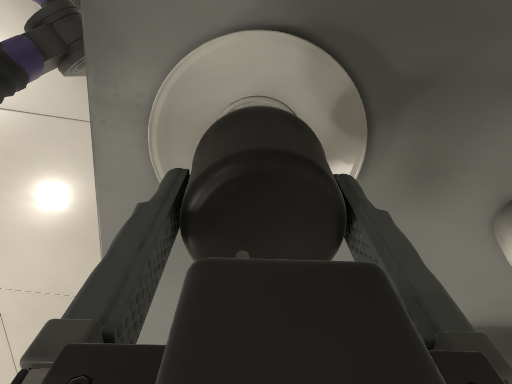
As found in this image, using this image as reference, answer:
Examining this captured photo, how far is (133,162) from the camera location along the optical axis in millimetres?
246

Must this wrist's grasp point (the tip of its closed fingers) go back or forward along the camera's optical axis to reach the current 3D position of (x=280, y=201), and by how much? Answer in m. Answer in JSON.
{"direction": "back", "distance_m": 0.049}

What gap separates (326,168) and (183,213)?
0.06m

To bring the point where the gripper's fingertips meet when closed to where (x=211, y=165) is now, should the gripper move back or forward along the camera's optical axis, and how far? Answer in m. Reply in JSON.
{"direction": "back", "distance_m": 0.050}

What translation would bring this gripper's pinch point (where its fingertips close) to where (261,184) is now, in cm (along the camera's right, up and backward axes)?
(-0.1, -0.1, 5.3)

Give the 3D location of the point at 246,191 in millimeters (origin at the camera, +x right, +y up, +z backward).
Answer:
(-3, 0, -117)

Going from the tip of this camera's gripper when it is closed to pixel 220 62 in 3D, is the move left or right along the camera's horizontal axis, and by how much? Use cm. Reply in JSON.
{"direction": "left", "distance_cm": 2.5}

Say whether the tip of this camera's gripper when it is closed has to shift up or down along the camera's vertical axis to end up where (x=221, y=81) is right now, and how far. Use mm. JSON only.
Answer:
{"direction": "up", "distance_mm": 68}

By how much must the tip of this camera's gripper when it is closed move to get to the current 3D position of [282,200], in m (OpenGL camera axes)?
(0.007, -0.007, 0.049)

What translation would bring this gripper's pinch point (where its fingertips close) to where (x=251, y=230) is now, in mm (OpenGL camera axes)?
(-4, -18, 44)

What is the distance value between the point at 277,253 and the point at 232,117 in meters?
0.07

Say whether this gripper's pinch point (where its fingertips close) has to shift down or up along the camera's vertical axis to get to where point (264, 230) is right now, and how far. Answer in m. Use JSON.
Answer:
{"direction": "down", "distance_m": 0.018}

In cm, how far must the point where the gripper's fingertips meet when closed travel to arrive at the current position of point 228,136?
4.0

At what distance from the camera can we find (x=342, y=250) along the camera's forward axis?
0.29 meters

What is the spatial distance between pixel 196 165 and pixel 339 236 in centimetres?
6.7

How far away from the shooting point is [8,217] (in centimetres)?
121.9

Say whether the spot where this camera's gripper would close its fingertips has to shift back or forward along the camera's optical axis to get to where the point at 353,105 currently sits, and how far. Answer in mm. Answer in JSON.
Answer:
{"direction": "forward", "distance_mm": 39}

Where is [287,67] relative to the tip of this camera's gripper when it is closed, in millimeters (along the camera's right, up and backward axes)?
(17, 75, -33)

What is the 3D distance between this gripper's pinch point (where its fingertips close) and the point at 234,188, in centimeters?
5.3

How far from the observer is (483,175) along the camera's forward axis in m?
0.25
